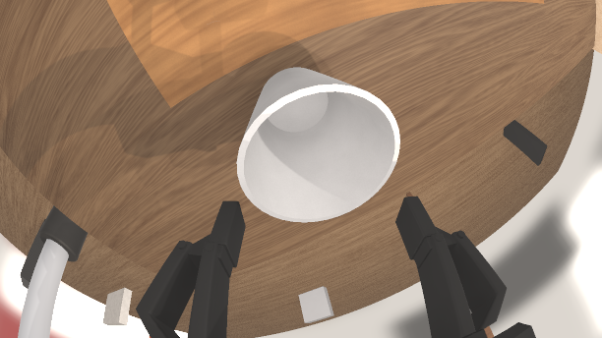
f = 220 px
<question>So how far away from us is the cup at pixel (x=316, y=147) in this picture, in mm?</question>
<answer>about 162 millimeters</answer>
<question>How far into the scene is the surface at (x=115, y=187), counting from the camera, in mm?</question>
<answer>about 177 millimeters</answer>
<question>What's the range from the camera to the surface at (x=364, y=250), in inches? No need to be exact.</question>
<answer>about 72 inches</answer>
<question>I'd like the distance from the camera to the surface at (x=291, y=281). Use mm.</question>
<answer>about 1980 millimeters</answer>
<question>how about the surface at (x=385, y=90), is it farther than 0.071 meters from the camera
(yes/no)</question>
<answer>yes</answer>
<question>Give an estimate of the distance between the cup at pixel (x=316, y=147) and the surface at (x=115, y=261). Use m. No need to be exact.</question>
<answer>about 2.27 meters</answer>
